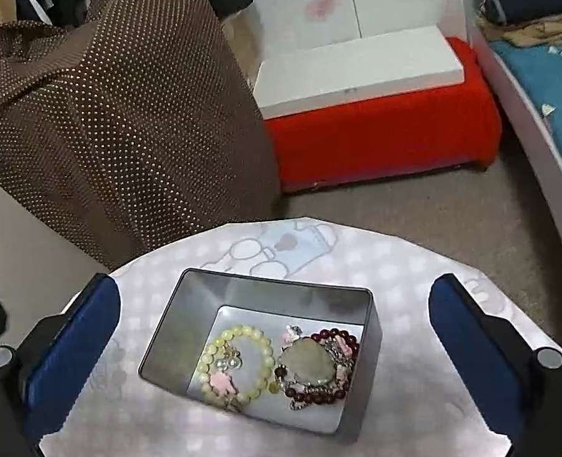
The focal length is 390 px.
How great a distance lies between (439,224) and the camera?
1100mm

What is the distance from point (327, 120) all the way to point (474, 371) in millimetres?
1021

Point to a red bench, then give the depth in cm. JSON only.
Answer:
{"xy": [387, 132], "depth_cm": 105.8}

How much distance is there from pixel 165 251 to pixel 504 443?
359mm

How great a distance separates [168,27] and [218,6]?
0.30 m

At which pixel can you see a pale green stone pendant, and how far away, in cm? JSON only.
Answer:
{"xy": [310, 364], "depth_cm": 26.7}

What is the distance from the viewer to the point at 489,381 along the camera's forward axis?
7.6 cm

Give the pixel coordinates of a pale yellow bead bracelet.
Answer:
[259, 341]

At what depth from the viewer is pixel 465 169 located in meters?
1.18

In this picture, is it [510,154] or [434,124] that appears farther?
[510,154]

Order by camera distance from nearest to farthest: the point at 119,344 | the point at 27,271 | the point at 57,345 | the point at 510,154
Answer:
the point at 57,345 → the point at 119,344 → the point at 27,271 → the point at 510,154

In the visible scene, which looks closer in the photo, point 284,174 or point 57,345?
point 57,345

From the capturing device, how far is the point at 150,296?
1.215 feet

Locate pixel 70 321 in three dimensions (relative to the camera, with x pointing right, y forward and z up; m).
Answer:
(-0.052, 0.084, -0.025)

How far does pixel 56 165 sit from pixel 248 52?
76.4 cm

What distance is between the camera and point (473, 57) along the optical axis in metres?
1.04

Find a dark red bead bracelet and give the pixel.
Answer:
(344, 334)

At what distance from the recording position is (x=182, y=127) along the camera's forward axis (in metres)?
0.73

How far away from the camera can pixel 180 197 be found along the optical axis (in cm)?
69.9

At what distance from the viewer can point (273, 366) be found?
11.34 inches

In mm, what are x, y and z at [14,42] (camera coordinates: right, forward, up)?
(-711, 753, 461)

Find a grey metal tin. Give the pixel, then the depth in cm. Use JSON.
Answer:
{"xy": [190, 336], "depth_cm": 29.6}
